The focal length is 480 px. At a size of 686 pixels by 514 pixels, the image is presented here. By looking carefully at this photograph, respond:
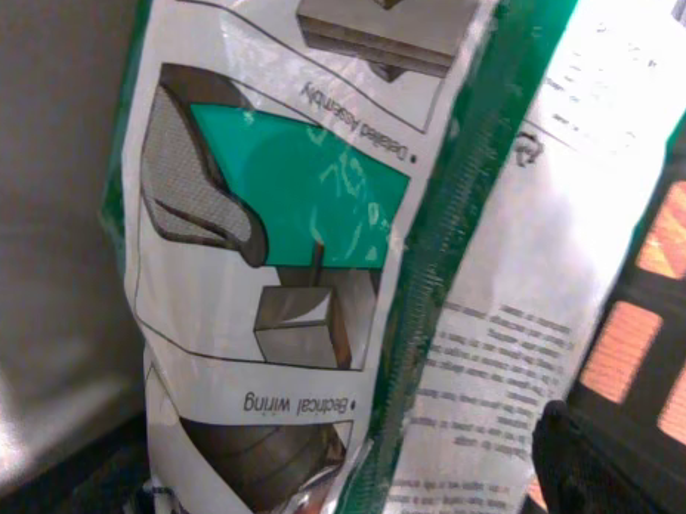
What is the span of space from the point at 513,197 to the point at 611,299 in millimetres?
50

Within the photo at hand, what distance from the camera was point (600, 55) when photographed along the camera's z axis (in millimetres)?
105

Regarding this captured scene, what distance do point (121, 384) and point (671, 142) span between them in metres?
0.150

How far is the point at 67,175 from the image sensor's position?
86 millimetres

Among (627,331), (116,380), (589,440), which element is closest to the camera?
(589,440)

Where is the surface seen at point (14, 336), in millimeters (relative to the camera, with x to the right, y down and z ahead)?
(-60, 14, 88)

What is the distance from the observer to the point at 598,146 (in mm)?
113

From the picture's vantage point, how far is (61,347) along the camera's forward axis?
0.300 feet

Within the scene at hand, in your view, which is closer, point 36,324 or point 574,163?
point 36,324

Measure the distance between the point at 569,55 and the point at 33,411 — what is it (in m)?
0.131

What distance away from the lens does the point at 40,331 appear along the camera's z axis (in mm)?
90

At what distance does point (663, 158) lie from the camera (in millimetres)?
127

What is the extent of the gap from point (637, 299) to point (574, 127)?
51 millimetres

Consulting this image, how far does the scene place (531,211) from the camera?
10.8 cm

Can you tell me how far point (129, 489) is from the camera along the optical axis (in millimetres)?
82

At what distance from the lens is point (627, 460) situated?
68 millimetres

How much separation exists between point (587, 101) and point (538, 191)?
24 millimetres

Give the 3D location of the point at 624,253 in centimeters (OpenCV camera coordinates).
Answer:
(7.7, -0.1, 12.8)

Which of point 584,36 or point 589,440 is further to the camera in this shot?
point 584,36

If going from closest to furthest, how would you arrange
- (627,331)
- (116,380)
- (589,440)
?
(589,440) < (116,380) < (627,331)

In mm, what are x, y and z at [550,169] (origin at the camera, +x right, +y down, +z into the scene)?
(48, -20, 108)

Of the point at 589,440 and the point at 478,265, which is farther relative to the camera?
the point at 478,265

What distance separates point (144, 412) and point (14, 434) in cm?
2.6
